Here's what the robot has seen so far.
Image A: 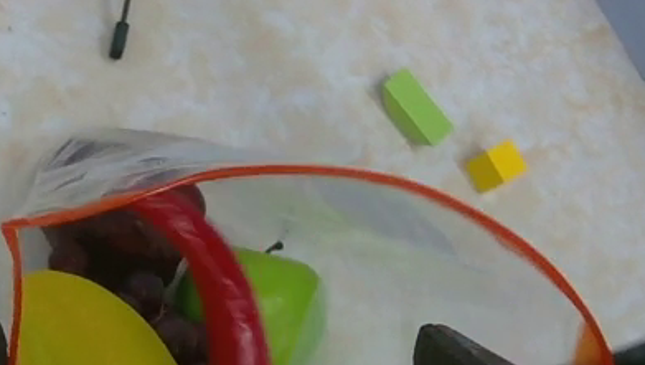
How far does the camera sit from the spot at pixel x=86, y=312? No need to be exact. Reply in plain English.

It's roughly 0.25 meters from the lens.

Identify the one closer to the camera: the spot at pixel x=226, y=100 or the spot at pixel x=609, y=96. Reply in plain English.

Should be the spot at pixel x=226, y=100.

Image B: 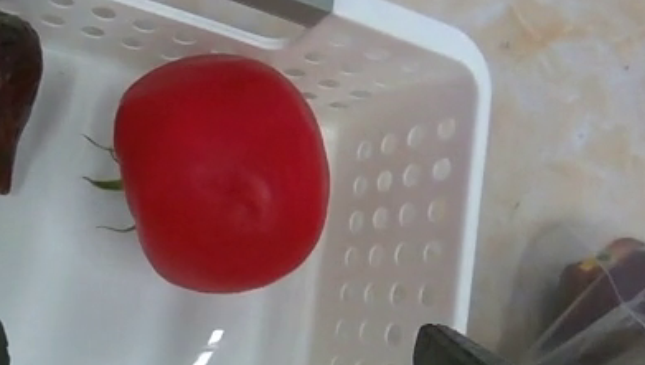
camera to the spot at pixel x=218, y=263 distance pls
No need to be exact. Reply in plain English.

The depth is 0.22 meters.

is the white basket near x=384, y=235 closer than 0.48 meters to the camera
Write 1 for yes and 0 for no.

1

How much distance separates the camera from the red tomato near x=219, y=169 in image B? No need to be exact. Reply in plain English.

Somewhere near 0.21 meters.

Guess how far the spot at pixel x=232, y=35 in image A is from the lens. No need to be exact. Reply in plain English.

About 0.48 meters from the camera.

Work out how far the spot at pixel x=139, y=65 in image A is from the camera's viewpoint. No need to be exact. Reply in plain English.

Around 0.44 meters.

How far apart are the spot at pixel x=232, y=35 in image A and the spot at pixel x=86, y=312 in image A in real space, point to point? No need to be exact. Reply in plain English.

Approximately 0.27 meters.

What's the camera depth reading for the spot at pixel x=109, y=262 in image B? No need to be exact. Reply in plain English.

The spot at pixel x=109, y=262 in image B sits about 0.26 meters away.

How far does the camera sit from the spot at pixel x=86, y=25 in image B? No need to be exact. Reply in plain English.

0.25 meters, roughly.

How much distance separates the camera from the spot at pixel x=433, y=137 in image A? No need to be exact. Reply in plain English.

The camera is 0.50 meters from the spot at pixel x=433, y=137 in image A.

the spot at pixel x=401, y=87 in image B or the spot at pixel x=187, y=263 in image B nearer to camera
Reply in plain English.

The spot at pixel x=187, y=263 in image B is in front.

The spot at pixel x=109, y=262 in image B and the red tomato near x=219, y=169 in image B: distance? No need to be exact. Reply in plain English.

Estimated: 0.08 meters.

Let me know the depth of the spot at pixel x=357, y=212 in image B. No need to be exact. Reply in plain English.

0.30 meters, roughly.

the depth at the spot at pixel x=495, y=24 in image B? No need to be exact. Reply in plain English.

The depth is 0.38 meters.

